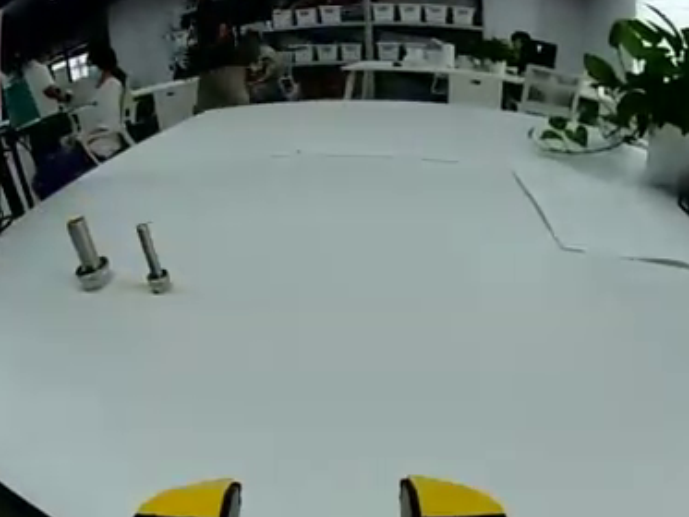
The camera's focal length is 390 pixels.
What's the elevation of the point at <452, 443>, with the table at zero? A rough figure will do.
About 0cm
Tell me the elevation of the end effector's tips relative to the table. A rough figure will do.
About 5cm
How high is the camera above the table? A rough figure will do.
About 18cm
